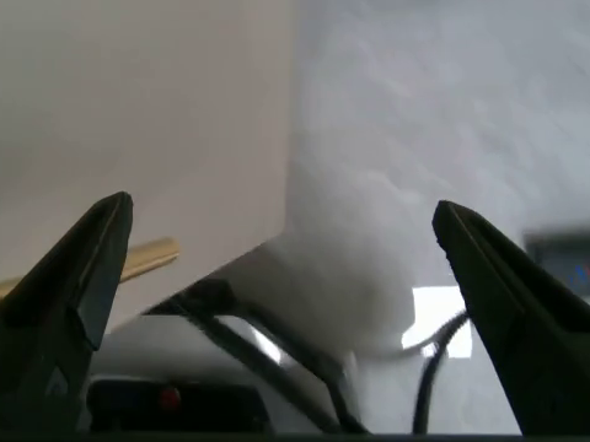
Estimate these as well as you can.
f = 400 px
Is the surface at <334, 333> nearer than 10 inches to the camera or not? Reply YES or NO.
=> NO
is the surface at <475, 399> more distant from the lens than the surface at <149, 389>
Reply YES or NO.
=> YES
camera to the surface at <172, 352> distance pls
=> 20.7 inches
If you stretched a string from the surface at <561, 228> straight to the surface at <386, 163>, how long would it be?
=> 11.1 inches
